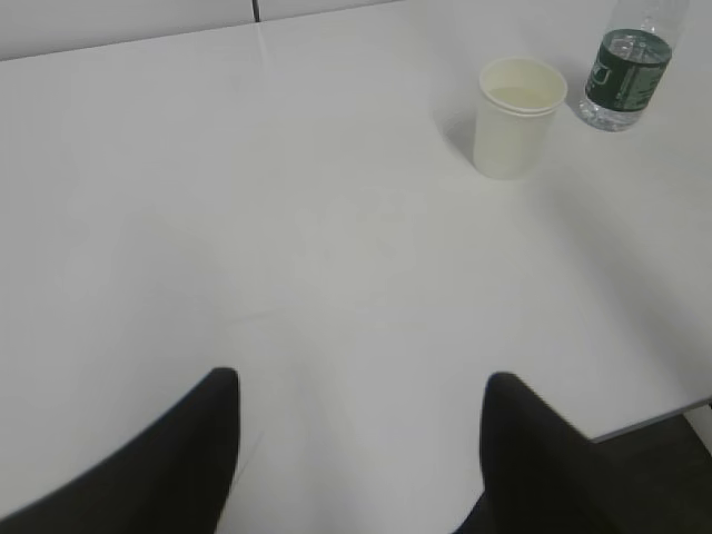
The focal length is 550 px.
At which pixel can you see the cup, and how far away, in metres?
(517,117), 0.433 metres

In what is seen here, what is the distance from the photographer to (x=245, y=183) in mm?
484

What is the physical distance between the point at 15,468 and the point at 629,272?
438 mm

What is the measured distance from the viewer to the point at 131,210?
18.18 inches

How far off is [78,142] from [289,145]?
197mm

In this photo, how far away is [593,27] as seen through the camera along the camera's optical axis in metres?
0.650

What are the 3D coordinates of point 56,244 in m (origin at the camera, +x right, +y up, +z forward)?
(-0.238, 0.004, 0.438)

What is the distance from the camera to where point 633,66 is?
0.481m

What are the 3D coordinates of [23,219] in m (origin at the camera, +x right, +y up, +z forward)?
(-0.273, 0.024, 0.455)

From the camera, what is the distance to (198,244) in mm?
439

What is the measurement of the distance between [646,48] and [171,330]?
0.452 metres

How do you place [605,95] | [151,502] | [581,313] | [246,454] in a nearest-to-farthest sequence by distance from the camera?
[151,502] → [246,454] → [581,313] → [605,95]

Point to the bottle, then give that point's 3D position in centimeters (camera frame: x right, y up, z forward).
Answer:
[629, 69], at (23.9, 15.7, 48.4)

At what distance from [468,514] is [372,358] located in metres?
0.111

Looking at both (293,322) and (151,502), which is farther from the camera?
(293,322)

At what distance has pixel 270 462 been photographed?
1.083ft

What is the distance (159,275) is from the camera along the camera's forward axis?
0.419 meters

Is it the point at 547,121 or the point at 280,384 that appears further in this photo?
the point at 547,121

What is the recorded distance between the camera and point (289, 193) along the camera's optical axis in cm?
47.6
